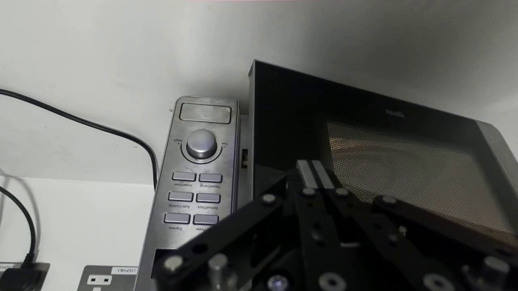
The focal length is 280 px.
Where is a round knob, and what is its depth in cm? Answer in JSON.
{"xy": [202, 144], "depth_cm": 29.5}
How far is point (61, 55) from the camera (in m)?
0.309
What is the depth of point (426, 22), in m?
0.274
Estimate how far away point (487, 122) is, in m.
0.408
